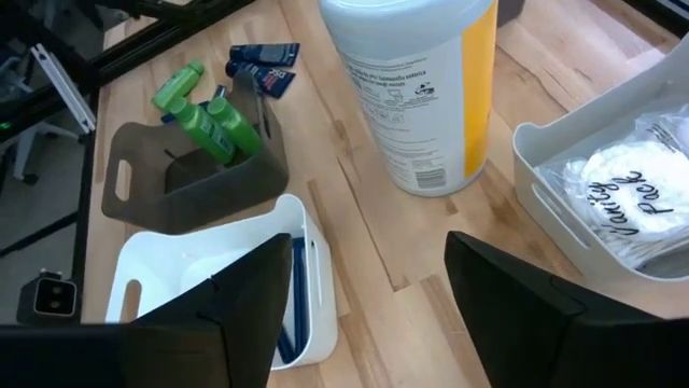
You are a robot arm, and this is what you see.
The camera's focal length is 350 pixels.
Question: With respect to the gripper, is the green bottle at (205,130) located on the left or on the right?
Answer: left

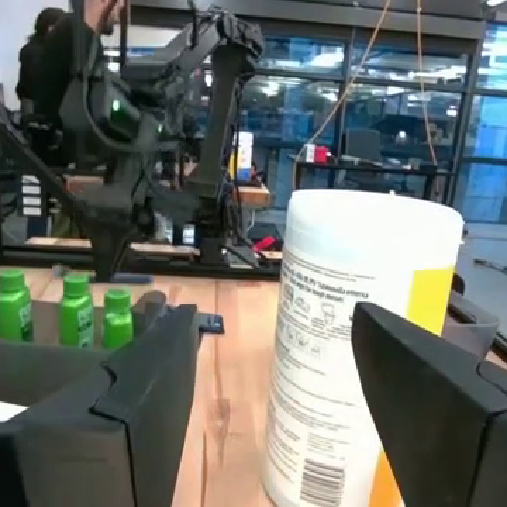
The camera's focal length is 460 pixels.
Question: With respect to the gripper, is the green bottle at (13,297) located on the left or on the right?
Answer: left

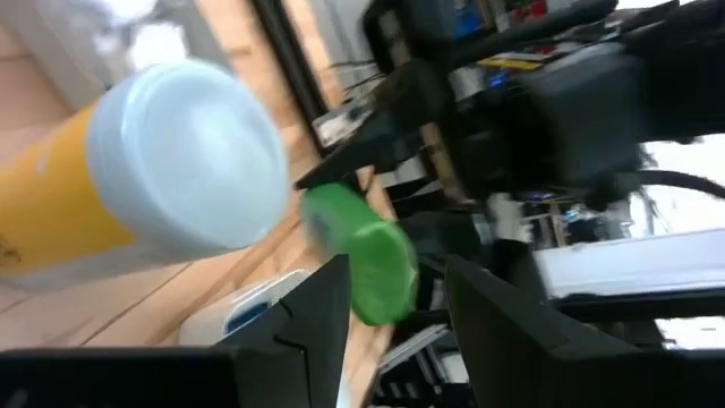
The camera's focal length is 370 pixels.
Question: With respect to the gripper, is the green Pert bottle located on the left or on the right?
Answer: left

